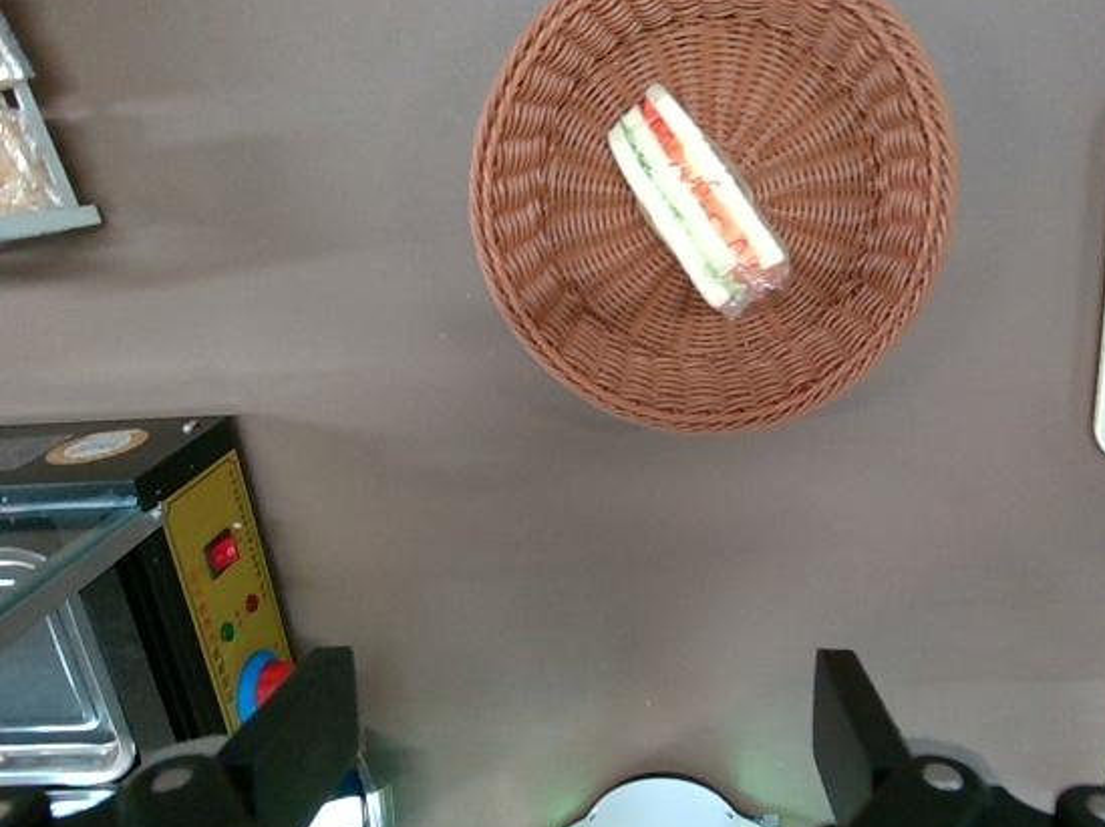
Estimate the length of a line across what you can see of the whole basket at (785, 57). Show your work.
Physical span ~ 28.8 cm
Edges: (471, 183), (955, 183)
Span in the image = 955 - 471 = 484 px
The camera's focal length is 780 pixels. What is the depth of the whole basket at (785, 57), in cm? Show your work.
Distance = focal length * physical span / span in the image = 780 * 28.8 / 484 = 46.4 cm
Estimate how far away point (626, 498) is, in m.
0.60
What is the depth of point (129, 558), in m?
0.48
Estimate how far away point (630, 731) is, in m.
0.68
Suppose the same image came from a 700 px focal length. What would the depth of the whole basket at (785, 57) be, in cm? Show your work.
Distance = focal length * physical span / span in the image = 700 * 28.8 / 484 = 41.7 cm
